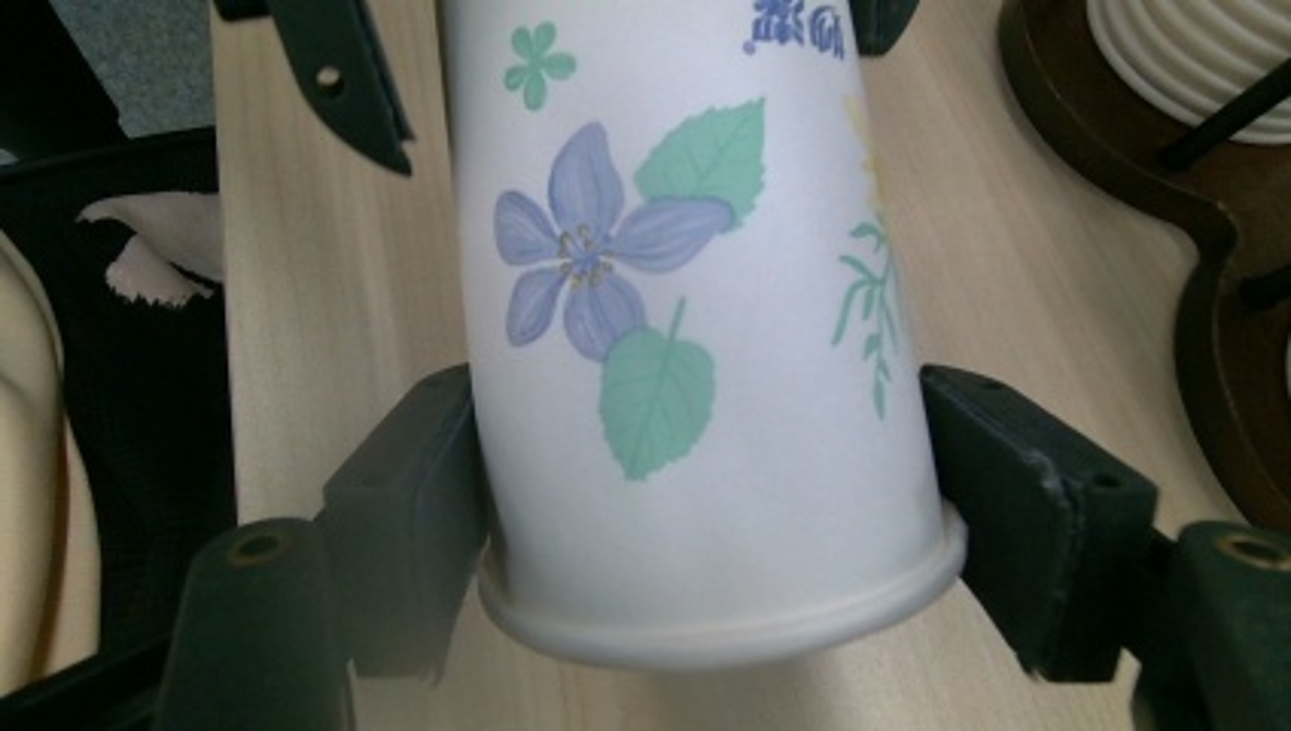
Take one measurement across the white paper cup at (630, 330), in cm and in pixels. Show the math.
True span ≈ 4.3 cm
Endpoints: (471, 341), (903, 312)
Apparent span = √((903 - 471)² + (341 - 312)²) = 433 px
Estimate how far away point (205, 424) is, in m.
0.20
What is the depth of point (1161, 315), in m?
0.16
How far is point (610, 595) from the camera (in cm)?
5.7
